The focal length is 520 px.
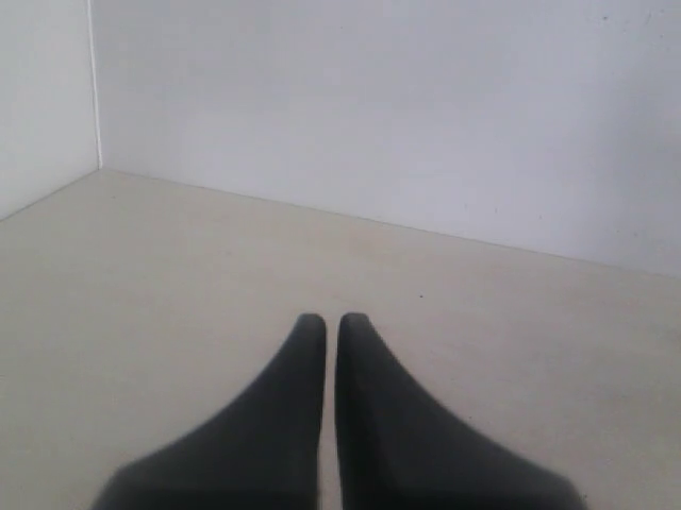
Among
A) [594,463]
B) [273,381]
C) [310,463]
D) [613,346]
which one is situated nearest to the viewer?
[310,463]

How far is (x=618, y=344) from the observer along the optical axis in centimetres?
50.3

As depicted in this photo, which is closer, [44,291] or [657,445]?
[657,445]

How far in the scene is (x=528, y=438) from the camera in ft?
1.245

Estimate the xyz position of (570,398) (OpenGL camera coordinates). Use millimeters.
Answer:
(186, -135, -424)

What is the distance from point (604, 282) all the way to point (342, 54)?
404 mm

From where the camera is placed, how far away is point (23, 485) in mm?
303

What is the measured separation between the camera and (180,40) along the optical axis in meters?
0.628

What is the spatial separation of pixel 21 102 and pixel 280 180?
0.300m

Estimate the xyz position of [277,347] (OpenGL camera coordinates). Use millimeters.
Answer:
(-51, -98, -438)

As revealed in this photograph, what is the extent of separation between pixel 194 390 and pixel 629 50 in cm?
53.3

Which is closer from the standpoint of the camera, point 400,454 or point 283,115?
point 400,454

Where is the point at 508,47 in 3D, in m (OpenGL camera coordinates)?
(0.182, 0.198, -0.566)

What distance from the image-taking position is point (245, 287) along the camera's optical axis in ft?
1.689

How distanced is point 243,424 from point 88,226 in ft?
1.913

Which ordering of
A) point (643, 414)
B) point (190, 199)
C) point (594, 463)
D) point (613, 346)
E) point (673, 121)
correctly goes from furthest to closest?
point (190, 199) → point (673, 121) → point (613, 346) → point (643, 414) → point (594, 463)

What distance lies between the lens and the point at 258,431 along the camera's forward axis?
0.220ft

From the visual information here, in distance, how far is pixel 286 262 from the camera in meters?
0.568

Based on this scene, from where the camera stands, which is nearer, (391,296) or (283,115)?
(391,296)

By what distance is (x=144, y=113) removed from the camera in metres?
0.680

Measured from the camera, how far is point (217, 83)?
0.643 m

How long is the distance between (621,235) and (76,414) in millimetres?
605

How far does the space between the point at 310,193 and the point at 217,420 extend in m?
0.623
